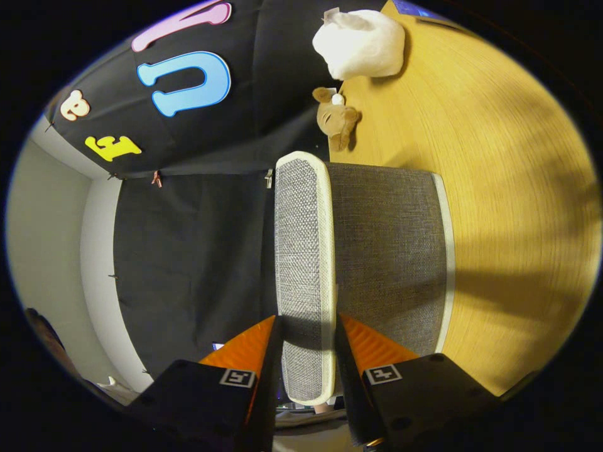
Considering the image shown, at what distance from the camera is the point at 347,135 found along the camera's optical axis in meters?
0.414

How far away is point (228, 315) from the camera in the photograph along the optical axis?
0.936 m

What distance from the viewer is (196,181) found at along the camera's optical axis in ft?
3.425

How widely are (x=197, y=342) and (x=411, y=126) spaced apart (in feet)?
4.535

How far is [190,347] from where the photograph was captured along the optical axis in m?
0.895

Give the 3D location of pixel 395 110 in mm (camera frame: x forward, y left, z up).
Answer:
(259, -149, 219)

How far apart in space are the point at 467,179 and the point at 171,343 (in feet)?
4.998

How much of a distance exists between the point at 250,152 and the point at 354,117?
674mm

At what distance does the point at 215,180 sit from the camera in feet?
3.414

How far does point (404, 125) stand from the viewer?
0.247m

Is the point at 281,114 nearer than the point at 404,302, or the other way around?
the point at 404,302

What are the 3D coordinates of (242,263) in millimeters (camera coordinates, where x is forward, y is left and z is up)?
(980, 293, -214)

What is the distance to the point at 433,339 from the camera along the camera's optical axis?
151 millimetres

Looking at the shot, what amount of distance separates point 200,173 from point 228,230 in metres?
0.425

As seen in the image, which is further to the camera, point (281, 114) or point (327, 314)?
point (281, 114)

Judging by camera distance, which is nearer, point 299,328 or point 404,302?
point 299,328

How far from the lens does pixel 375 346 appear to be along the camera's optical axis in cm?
8.3
